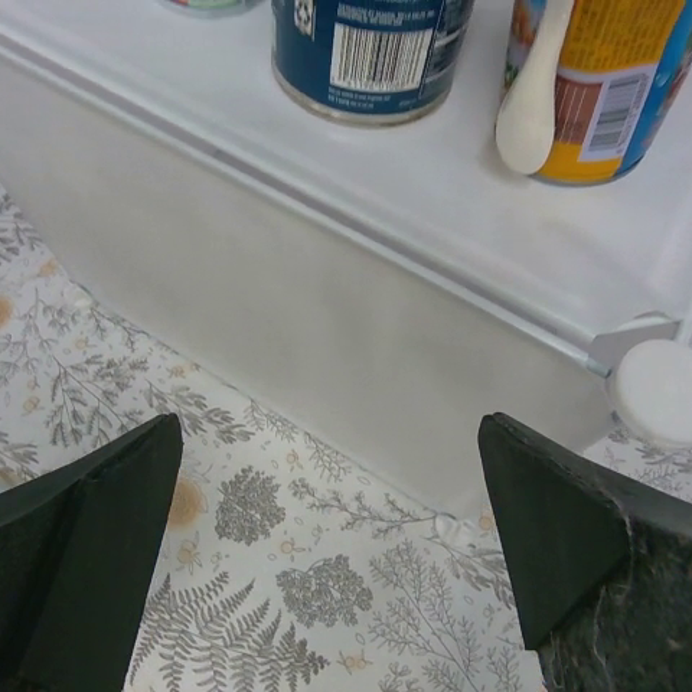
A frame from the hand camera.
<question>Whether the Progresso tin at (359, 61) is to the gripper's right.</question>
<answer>Yes</answer>
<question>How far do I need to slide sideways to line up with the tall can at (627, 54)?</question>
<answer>97 mm right</answer>
